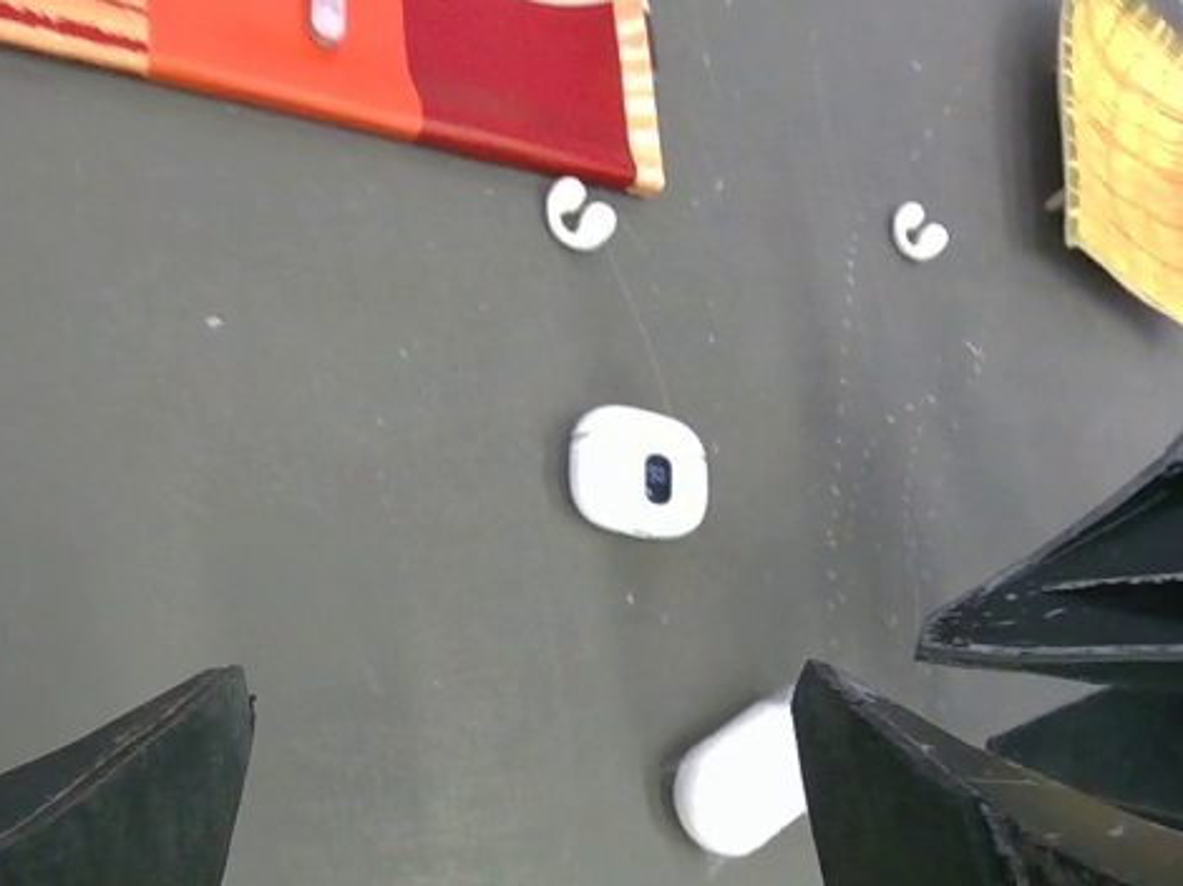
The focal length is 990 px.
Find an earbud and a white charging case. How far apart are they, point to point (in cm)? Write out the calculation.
Earbud: at (595, 225), depth ≈ 37.6 cm
White charging case: at (640, 482), depth ≈ 34.0 cm
Difference in the image plane ≈ 10.2 cm
Depth difference = 37.6 - 34.0 = 3.6 cm
Straight-line distance = √(difference in the image plane² + depth difference²) = √(10.2² + 3.6²) = 10.8 cm
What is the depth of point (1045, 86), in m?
0.58
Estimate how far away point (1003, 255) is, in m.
0.52
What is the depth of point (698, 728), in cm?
35.7
